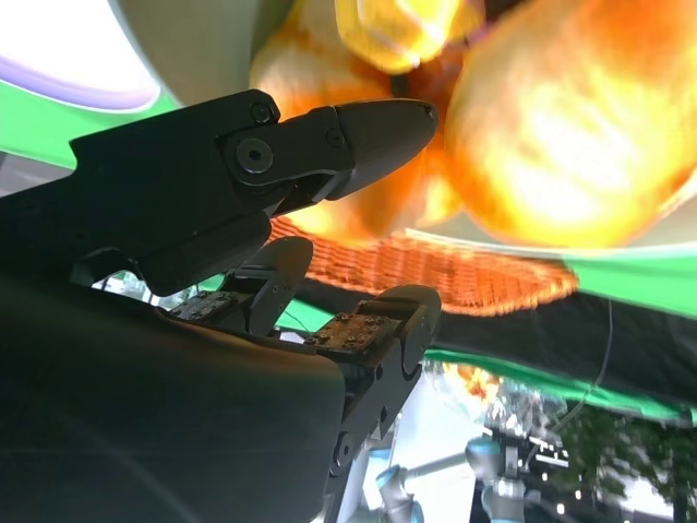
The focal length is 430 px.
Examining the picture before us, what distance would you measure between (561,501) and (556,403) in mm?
4553

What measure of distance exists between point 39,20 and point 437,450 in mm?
1942

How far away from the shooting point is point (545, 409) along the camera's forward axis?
0.932 metres

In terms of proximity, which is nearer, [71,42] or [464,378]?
[71,42]

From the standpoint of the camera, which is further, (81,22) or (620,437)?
(620,437)

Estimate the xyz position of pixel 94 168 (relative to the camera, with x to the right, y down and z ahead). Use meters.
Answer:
(-0.041, -0.015, 0.067)

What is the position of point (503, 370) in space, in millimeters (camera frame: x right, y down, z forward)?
(326, 230, 888)

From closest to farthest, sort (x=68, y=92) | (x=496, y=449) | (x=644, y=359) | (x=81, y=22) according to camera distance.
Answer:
1. (x=81, y=22)
2. (x=68, y=92)
3. (x=644, y=359)
4. (x=496, y=449)

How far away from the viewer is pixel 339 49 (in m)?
0.139

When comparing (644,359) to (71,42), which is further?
(644,359)

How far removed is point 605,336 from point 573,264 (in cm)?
55.6

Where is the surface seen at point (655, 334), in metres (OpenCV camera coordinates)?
(0.646, 0.154, 0.877)

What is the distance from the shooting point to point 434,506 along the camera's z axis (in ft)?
6.008

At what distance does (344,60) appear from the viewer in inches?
5.44

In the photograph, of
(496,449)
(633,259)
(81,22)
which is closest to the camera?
(81,22)

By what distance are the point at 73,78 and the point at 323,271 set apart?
251 millimetres

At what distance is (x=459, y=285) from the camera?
0.419 m

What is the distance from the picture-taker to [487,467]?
1422 millimetres

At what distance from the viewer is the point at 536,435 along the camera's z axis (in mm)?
951

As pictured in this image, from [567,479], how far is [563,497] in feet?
2.462

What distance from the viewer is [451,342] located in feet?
2.898

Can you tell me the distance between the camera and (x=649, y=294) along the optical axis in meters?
0.483

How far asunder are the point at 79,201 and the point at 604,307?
3.366 ft
